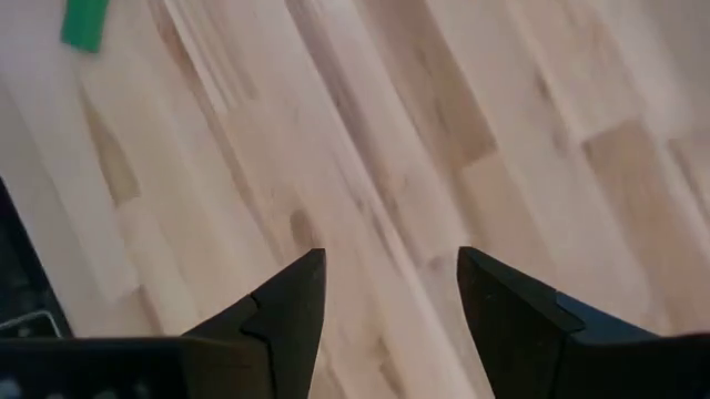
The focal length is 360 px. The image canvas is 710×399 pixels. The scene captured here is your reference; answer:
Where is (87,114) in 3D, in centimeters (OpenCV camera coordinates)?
(-24.3, -7.5, 31.3)

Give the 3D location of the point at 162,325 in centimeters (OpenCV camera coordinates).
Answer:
(-17.2, 10.8, 30.5)

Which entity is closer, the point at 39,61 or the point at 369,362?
the point at 369,362

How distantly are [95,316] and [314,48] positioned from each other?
12.00 inches

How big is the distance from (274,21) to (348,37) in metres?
0.060

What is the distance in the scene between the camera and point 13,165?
1.098 ft

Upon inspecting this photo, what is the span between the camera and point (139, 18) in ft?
0.968

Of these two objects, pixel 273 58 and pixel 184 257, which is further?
pixel 184 257

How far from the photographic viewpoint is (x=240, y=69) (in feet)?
0.910

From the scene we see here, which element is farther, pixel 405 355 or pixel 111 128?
pixel 111 128

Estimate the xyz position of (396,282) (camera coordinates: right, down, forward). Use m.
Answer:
(0.025, 0.059, 0.259)

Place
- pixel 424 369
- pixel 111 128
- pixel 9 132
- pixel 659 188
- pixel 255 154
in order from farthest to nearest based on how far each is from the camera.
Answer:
pixel 9 132, pixel 111 128, pixel 255 154, pixel 424 369, pixel 659 188

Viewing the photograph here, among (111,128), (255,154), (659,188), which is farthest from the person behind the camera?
(111,128)

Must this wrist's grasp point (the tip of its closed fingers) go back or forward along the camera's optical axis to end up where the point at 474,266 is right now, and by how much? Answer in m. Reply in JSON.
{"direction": "back", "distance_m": 0.018}

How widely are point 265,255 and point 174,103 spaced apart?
5.74 inches

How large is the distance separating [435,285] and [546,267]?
0.242 ft

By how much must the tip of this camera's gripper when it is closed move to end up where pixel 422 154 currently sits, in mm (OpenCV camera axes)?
(31, -50, 141)

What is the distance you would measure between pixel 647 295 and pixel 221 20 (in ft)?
1.173

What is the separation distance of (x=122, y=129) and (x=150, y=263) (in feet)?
0.386

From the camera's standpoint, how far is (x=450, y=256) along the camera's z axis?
25.0cm

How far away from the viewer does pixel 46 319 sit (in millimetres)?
315

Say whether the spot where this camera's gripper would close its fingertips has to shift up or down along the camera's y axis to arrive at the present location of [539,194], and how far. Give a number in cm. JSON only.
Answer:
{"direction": "up", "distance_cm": 2.2}

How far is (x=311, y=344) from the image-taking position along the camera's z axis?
0.283ft

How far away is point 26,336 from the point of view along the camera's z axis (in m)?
0.301

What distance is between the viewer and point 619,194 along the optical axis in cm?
22.5

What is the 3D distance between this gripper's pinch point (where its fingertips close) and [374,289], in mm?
161

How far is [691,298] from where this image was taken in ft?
0.720
